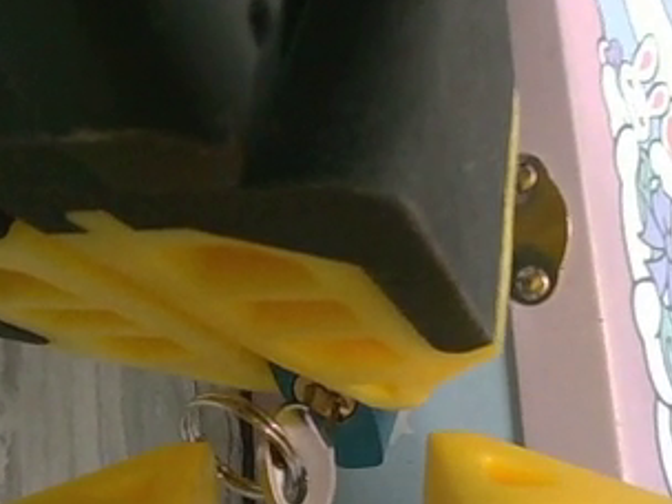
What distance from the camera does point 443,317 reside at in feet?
0.215

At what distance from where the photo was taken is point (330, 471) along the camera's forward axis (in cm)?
10.4

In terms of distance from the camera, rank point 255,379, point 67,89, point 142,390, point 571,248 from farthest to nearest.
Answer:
point 142,390
point 571,248
point 255,379
point 67,89

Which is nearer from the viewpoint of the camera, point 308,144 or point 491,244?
point 308,144

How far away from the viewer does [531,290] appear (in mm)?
125

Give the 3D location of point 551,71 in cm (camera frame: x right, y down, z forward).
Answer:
(3.4, -2.8, 13.3)

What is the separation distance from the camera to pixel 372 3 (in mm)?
55

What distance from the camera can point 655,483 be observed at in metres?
0.129

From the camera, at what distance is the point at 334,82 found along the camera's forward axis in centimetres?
5.1

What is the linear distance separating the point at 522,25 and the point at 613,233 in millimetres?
35

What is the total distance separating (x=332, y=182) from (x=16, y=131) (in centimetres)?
1.6

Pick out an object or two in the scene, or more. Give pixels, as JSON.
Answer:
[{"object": "thin ring", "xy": [233, 434]}]

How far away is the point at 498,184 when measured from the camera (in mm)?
72

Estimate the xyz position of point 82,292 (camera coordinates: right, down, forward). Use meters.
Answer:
(-0.021, 0.003, 0.071)

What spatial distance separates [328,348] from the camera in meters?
0.079

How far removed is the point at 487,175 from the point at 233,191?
2.7 cm

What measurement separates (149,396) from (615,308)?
81 millimetres

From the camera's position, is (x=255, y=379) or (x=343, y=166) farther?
(x=255, y=379)
